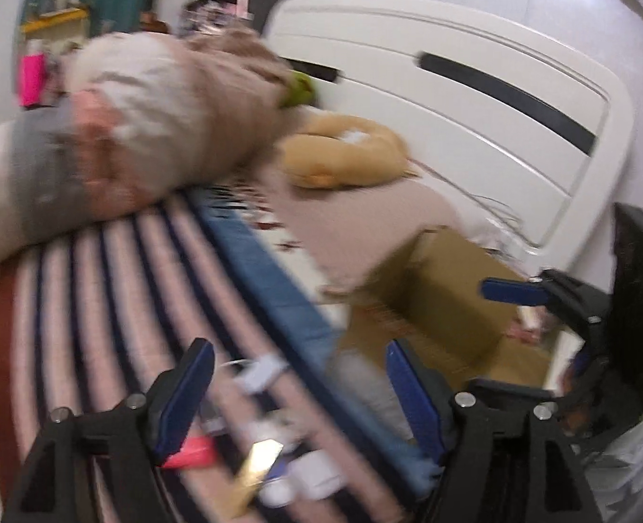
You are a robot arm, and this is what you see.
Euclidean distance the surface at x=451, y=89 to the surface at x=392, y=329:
71.6 cm.
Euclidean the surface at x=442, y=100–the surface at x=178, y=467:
90.6 cm.
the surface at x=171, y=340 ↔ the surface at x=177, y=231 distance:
24.5 cm.
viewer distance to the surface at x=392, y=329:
20.6 cm.
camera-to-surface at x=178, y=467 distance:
21.6 cm.
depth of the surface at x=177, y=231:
49.9 cm.
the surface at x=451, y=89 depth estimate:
61.8 cm.
